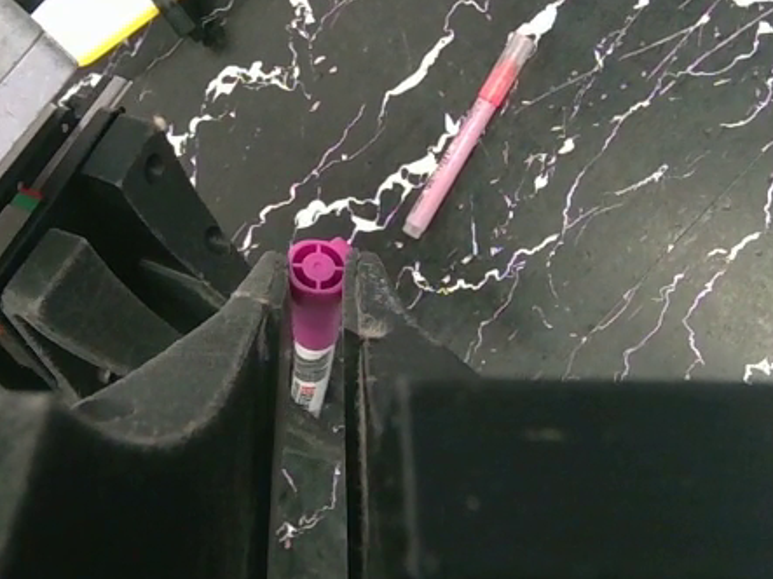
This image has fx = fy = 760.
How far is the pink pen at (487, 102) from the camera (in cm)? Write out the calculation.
True span ≈ 12.3 cm
Edge pixels: (412, 236), (529, 30)
Apparent span = √((529 - 412)² + (236 - 30)²) = 237 px
Distance from the camera = focal length × true span / apparent span = 760 × 12.3 / 237 = 39.4 cm
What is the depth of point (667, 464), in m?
0.032
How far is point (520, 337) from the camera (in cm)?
37.5
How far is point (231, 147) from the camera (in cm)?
46.4
